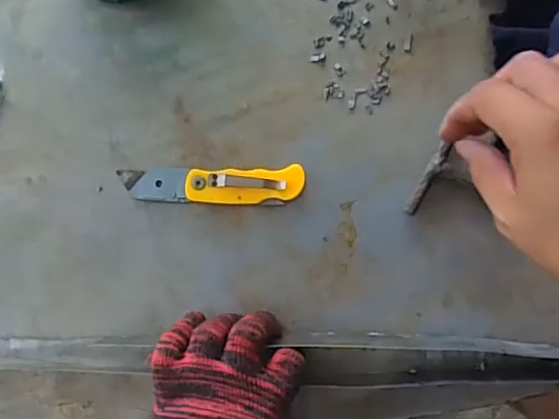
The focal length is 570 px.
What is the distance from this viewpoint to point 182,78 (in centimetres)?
45.9

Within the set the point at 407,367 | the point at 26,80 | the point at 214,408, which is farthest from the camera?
the point at 26,80

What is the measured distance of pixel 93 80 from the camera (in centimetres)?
46.2

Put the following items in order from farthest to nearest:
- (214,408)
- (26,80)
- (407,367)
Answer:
(26,80)
(407,367)
(214,408)

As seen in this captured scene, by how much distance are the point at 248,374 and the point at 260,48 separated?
25.0 cm

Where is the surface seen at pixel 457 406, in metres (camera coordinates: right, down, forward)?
(0.130, 0.145, 0.428)

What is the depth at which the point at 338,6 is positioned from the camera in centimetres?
45.5

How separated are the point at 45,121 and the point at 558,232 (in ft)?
1.252

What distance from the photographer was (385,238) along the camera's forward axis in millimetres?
436

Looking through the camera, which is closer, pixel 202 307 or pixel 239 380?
pixel 239 380

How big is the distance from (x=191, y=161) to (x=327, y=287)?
0.143 metres

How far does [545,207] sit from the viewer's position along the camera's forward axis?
29.0 centimetres

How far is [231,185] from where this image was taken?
0.435m

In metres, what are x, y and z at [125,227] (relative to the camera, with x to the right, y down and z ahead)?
(-0.124, 0.014, 0.451)

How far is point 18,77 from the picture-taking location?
46.7cm

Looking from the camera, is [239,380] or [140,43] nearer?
[239,380]

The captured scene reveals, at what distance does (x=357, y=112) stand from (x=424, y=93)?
0.051m

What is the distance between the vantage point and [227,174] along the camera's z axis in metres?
0.435

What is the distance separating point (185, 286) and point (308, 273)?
0.097 m

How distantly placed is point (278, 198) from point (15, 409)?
10.63 inches

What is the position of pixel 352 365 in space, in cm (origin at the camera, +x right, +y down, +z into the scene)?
(5.3, 11.5, 42.3)

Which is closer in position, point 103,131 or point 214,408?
point 214,408

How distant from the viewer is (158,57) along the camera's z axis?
1.518ft
